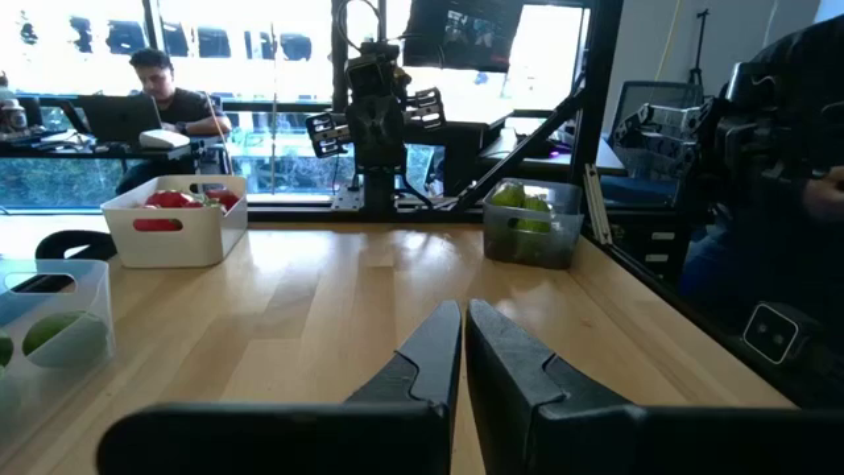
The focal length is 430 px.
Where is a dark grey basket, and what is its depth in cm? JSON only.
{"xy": [543, 250], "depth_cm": 59.7}
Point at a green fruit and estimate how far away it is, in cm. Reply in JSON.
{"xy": [57, 322], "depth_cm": 34.2}
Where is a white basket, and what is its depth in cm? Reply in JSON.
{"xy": [194, 246], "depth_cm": 55.6}
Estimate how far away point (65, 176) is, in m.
3.070
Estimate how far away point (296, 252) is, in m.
0.629
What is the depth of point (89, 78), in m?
3.112
